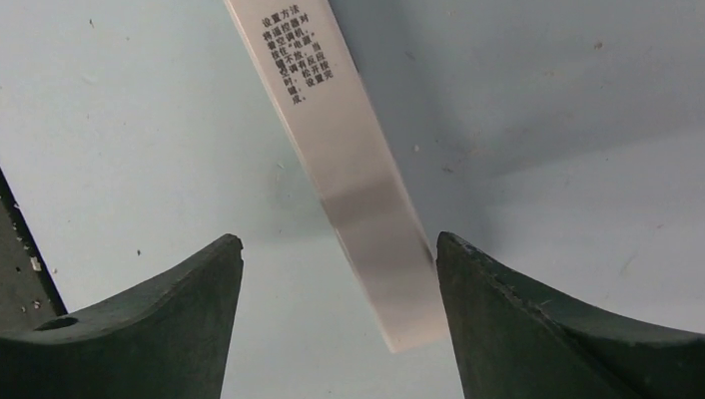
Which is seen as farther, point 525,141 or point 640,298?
point 640,298

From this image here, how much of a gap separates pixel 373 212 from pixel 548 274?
8.7 centimetres

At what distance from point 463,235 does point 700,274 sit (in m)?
0.098

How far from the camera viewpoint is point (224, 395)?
8.13 inches

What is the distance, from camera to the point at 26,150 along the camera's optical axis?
0.552ft

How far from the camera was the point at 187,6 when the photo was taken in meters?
0.149

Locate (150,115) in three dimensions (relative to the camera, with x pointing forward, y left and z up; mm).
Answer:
(163, 78, 33)

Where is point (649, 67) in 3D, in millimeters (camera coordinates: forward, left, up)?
(152, -105, 47)

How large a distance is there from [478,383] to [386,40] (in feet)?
0.370

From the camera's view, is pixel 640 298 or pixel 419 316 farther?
pixel 640 298

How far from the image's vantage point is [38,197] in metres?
0.175

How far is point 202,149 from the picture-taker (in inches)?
6.55

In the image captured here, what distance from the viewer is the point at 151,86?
15.9cm

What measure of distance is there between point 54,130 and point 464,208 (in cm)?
16.6

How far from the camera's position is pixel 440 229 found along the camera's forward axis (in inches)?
6.88

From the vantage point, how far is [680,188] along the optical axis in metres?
0.166

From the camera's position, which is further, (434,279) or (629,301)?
(629,301)

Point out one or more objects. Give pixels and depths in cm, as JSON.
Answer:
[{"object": "remote control", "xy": [343, 141], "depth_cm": 13.8}]
